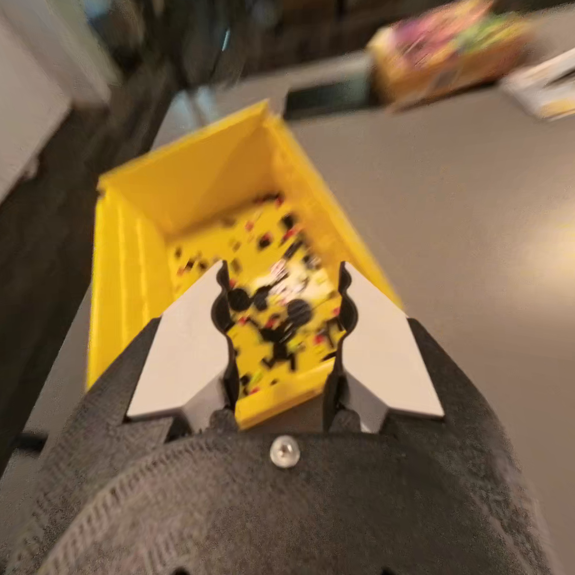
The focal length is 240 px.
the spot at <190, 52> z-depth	2507 millimetres.
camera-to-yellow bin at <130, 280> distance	247 millimetres.
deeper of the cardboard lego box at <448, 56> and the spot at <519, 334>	The cardboard lego box at <448, 56>.
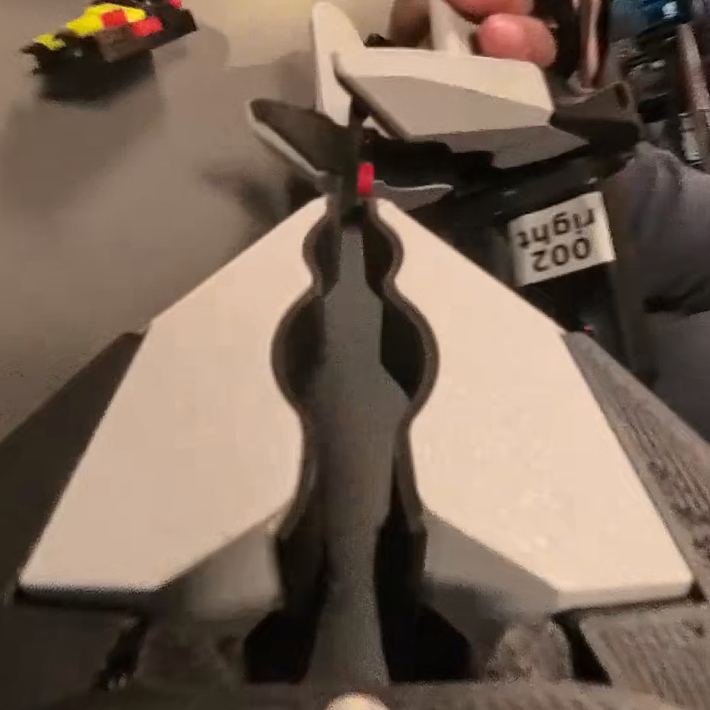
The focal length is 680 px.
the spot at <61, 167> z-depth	155 millimetres.
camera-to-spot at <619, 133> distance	200 millimetres.
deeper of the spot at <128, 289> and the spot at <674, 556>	The spot at <128, 289>.
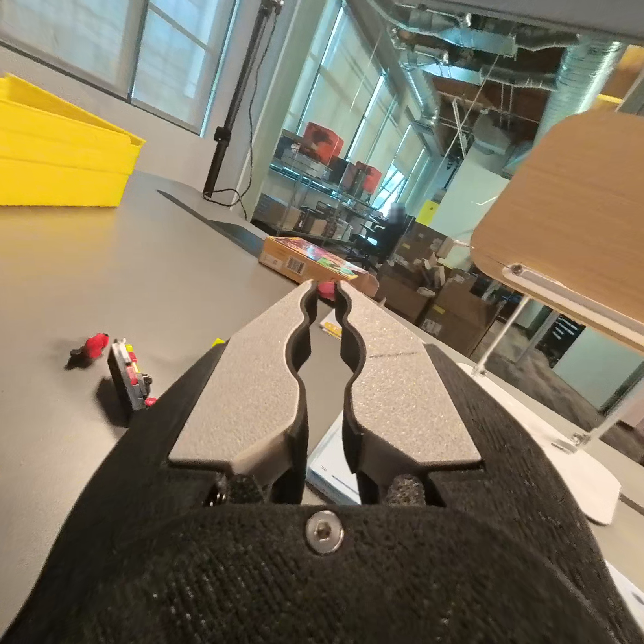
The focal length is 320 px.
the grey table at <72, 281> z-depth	268 millimetres.
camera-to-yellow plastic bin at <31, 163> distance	324 millimetres.
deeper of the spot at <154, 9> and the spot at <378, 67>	The spot at <378, 67>.
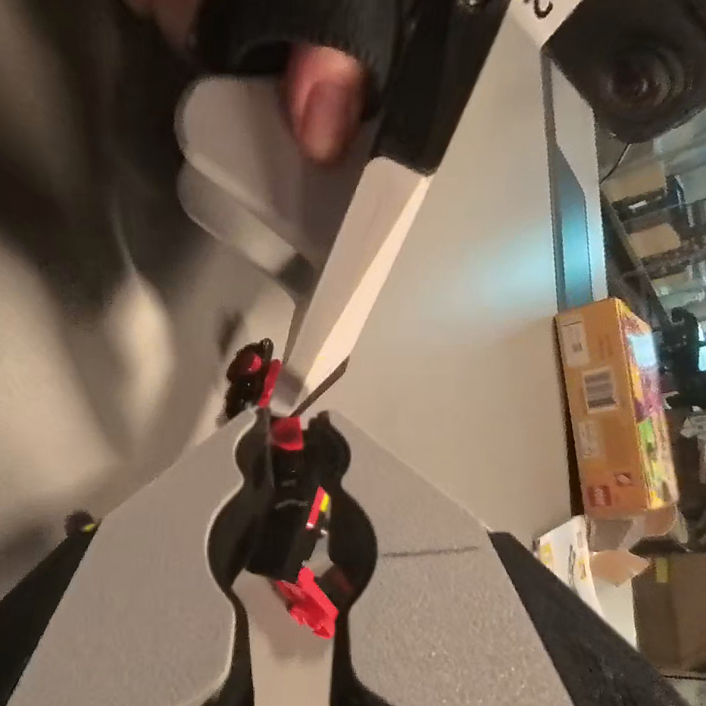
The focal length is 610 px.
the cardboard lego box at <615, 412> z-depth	467 millimetres.
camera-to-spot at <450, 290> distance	348 millimetres.
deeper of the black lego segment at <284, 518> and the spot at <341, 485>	The black lego segment at <284, 518>.
